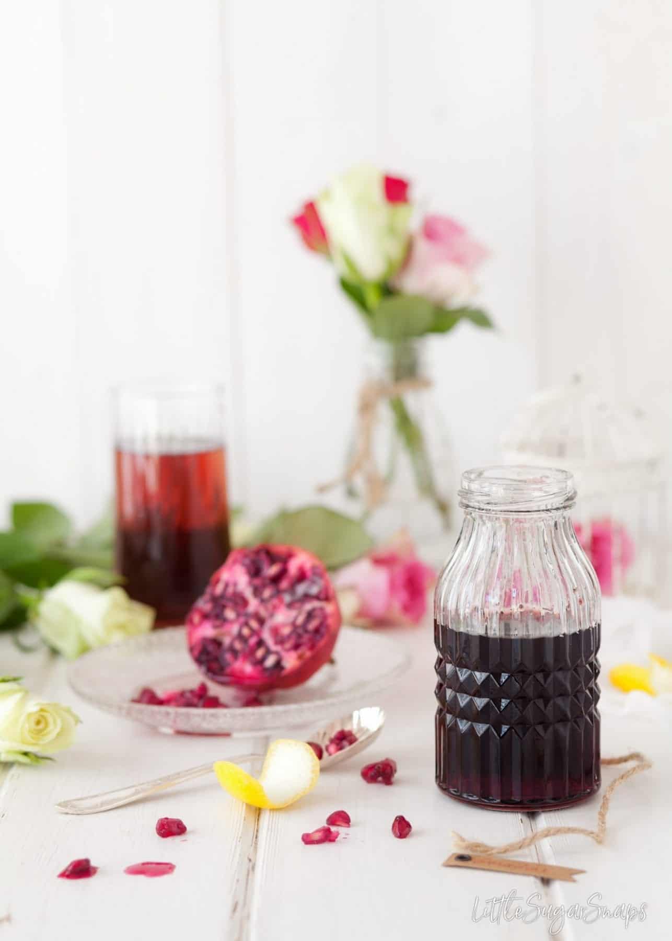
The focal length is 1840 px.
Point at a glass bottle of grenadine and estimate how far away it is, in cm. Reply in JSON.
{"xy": [517, 647], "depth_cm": 75.9}
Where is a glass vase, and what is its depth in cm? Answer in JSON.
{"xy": [401, 449], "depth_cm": 116.2}
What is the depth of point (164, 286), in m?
1.26
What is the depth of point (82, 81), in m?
1.24
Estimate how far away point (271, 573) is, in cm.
89.7
